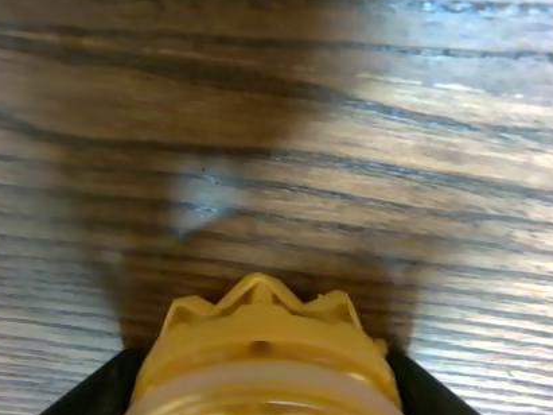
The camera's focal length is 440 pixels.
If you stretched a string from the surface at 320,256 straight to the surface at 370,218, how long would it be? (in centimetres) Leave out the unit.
1.1

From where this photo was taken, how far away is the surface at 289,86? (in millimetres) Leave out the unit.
63

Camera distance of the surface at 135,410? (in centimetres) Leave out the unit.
7.1

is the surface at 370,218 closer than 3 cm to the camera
no

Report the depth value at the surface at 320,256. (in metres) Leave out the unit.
0.079

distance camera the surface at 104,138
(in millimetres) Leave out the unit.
67

